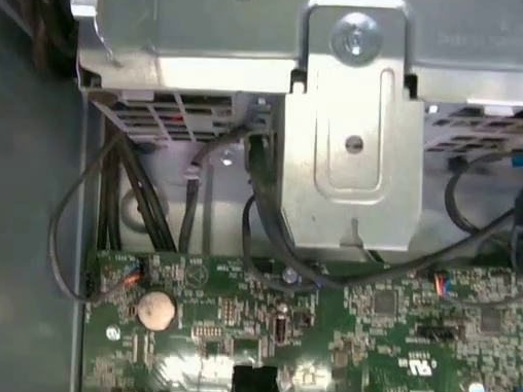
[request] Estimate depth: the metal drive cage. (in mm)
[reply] approximately 140 mm
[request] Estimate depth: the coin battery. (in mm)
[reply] approximately 215 mm
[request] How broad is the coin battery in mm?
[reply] approximately 21 mm
